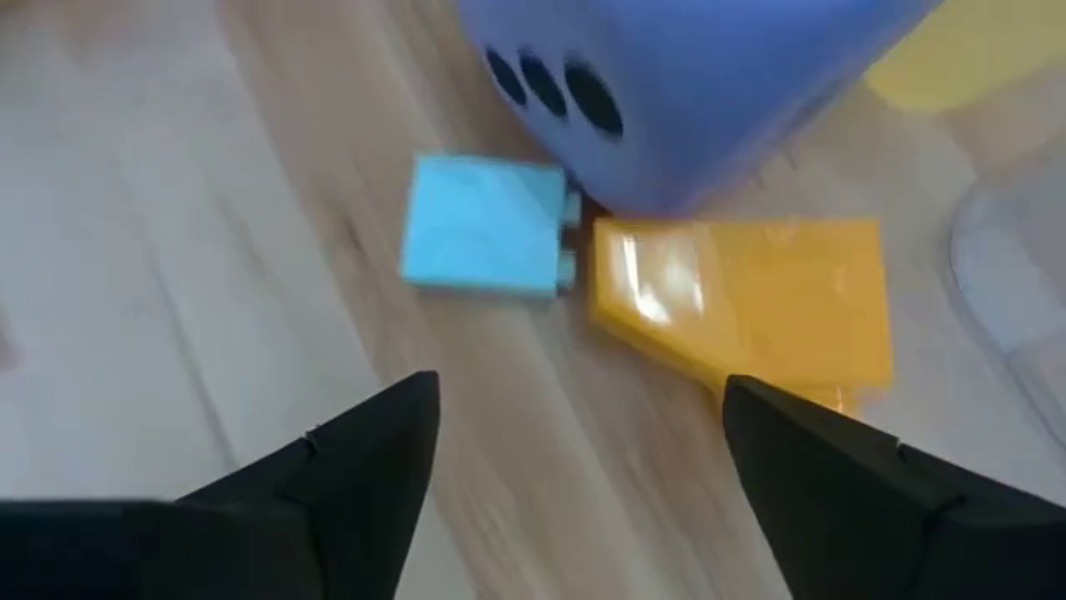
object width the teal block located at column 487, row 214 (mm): 38
